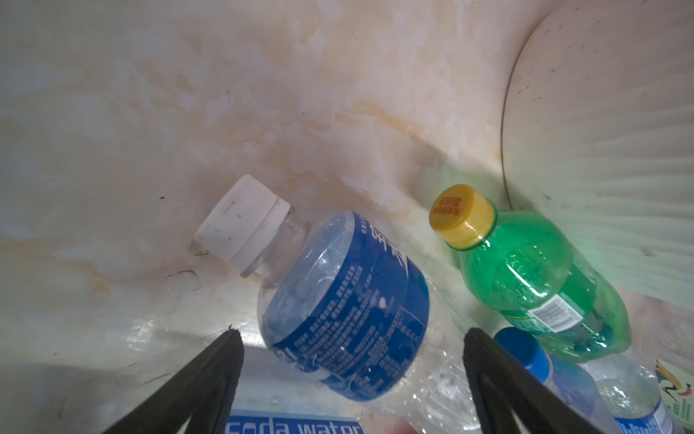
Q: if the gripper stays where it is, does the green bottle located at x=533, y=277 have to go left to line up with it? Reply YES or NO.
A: YES
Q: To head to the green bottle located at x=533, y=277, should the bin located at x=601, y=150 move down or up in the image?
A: Down
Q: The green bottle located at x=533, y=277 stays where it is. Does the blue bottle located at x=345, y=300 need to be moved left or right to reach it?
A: Right
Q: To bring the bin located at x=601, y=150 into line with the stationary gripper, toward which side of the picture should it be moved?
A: Left
